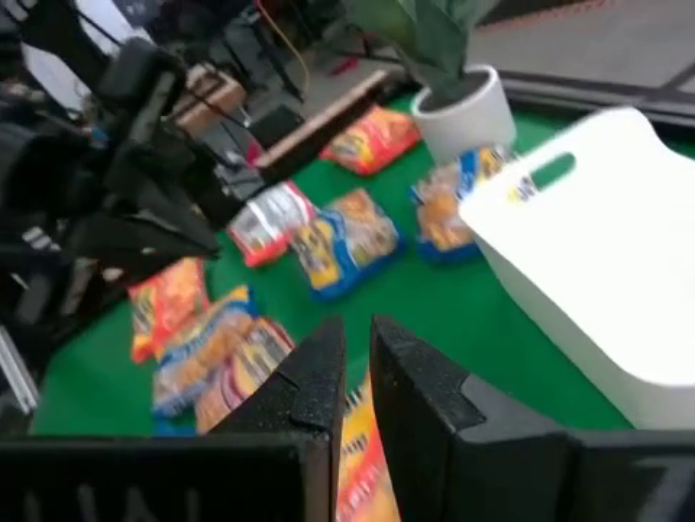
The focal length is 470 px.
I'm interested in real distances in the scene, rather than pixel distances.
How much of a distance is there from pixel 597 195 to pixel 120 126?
32.9 cm

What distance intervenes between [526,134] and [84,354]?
0.663 metres

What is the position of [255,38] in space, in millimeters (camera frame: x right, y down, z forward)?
(-796, -1920, 3955)

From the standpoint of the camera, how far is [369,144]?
62.6cm

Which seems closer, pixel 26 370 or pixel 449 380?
pixel 449 380

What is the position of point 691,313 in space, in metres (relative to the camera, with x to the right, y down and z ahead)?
(0.203, 0.031, 0.286)

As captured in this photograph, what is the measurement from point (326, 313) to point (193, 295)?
204 mm

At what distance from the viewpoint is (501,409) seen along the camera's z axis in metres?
0.064

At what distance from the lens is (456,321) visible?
1.205 feet

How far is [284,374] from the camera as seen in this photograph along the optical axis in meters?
0.073

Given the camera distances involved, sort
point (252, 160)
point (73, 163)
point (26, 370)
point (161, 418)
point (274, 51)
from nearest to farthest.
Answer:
point (73, 163) < point (161, 418) < point (26, 370) < point (252, 160) < point (274, 51)

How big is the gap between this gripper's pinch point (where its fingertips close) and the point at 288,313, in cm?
39.0

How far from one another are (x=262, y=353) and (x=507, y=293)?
0.202 metres

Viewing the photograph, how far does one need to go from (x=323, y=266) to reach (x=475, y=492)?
0.424 m

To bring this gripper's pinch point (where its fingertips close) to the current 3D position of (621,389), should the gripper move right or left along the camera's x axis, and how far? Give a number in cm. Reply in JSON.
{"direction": "right", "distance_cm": 12.4}

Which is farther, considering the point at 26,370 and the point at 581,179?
the point at 26,370

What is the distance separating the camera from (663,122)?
0.402 metres

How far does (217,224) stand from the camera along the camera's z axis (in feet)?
2.438

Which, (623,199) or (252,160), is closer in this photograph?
(623,199)

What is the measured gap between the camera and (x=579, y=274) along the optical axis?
34.1cm

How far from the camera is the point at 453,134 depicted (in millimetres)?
500

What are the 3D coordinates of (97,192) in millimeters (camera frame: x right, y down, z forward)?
(-148, -41, 267)

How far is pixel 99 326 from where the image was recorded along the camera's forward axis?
2.334ft

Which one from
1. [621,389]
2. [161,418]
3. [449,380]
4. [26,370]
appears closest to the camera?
[449,380]

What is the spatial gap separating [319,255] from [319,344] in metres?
0.397

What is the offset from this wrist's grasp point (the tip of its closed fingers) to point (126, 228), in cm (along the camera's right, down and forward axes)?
(-13.7, -3.7, 16.2)

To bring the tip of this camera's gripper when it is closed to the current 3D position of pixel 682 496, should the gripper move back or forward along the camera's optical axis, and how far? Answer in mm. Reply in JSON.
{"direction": "back", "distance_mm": 72}
